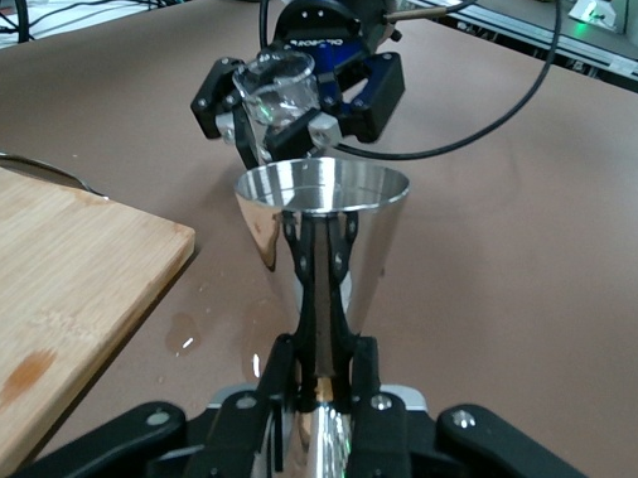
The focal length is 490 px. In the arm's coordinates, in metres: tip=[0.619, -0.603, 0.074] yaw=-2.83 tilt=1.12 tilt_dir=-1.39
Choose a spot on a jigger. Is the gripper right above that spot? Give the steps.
Jigger: at (322, 216)
Spot straight below the gripper: (325, 365)
Gap right in the picture: about -0.016 m
Gap up in the picture: about -0.011 m, ignoring height (the point only appears above the landing spot because of the viewpoint)
Picture right, in the arm's axes = (cos(yaw), sin(yaw)) = (cos(-2.83), sin(-2.83)) = (-0.952, -0.307)
Picture up, in the arm's axes = (-sin(yaw), cos(yaw)) = (0.307, -0.952)
Move = gap right * picture right + gap up * picture up = -0.016 * (-0.952, -0.307) + (-0.011) * (0.307, -0.952) = (0.012, 0.015) m
Target = tip + move = (0.619, -0.603) + (0.012, 0.015) = (0.631, -0.588) m
Distance to move = sqrt(0.012^2 + 0.015^2) = 0.019 m
Lined up (within 0.02 m)? 0.019 < 0.02, so yes
